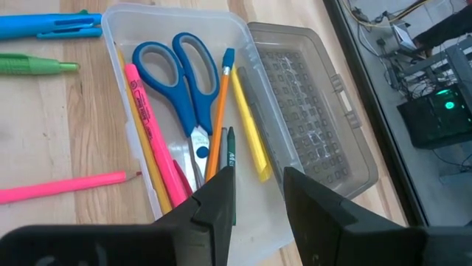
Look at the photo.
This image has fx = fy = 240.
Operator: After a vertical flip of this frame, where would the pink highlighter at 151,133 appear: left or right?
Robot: left
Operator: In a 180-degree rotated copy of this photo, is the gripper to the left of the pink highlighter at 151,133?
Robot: yes
